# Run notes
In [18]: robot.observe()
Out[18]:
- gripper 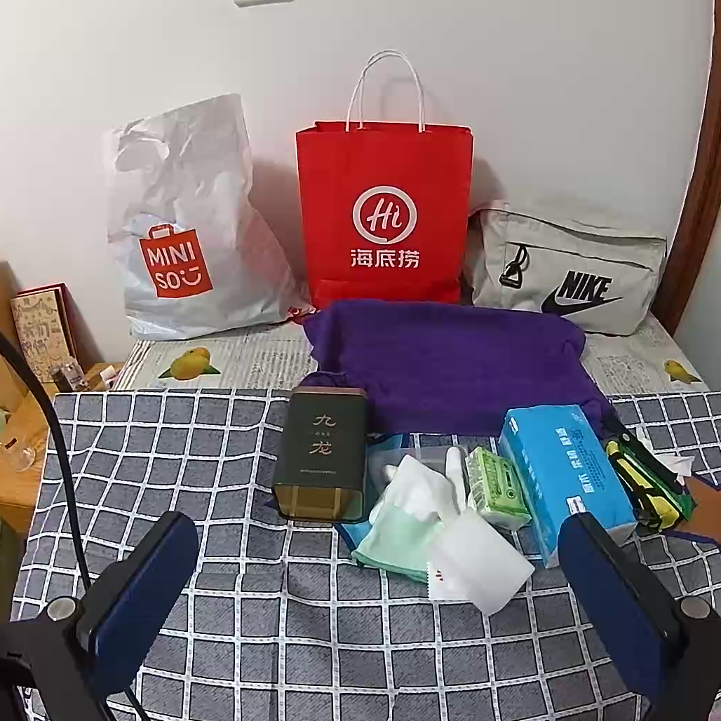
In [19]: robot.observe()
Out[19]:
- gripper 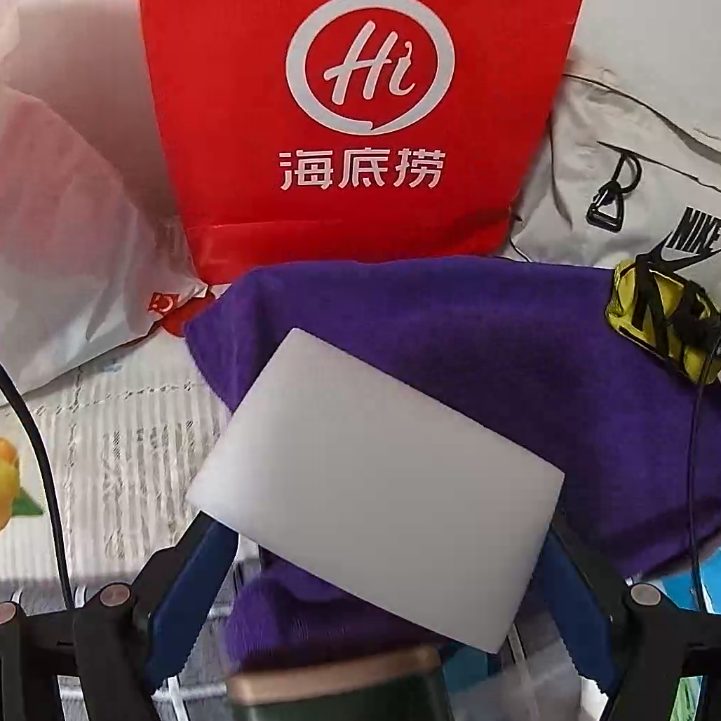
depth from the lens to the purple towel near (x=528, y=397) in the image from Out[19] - 0.260 metres
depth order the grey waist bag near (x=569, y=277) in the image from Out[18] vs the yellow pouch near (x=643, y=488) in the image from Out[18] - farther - the grey waist bag
